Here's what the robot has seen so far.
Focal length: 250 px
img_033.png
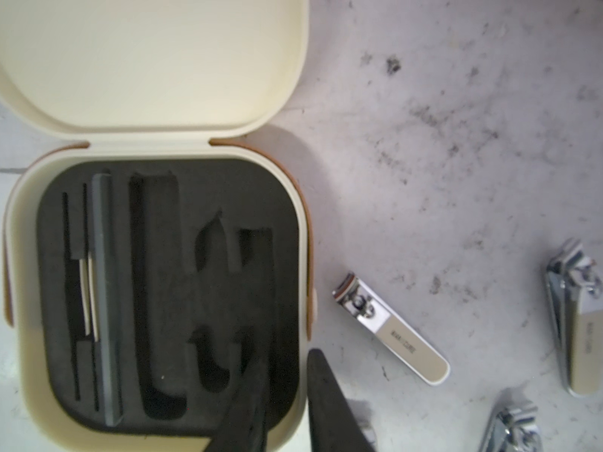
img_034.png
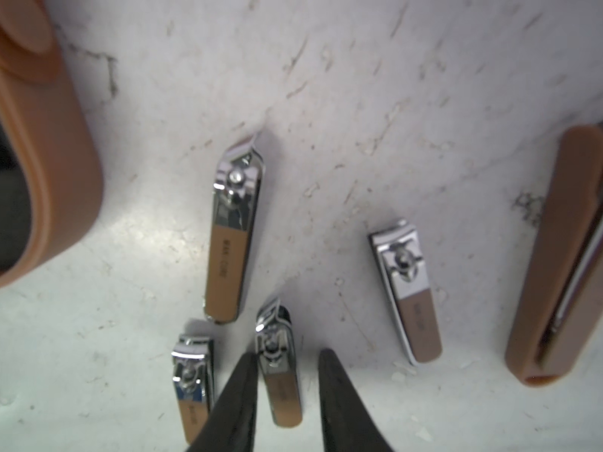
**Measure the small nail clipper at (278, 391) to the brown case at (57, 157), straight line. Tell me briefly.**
Estimated: 92 millimetres.

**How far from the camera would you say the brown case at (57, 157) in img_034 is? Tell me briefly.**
It's roughly 55 millimetres from the lens.

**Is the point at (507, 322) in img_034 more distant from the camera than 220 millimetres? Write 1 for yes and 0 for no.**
0

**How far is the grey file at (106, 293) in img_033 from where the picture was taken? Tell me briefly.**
Its depth is about 89 millimetres.

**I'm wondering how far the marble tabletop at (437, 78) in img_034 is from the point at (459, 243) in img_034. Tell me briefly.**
The distance is about 47 millimetres.

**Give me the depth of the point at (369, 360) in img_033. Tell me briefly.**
Close to 111 millimetres.

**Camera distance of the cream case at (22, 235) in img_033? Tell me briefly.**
Looks like 83 millimetres.

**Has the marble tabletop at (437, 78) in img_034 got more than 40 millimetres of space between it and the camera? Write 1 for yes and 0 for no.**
1

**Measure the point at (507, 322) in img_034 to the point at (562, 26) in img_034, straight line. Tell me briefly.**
approx 86 millimetres

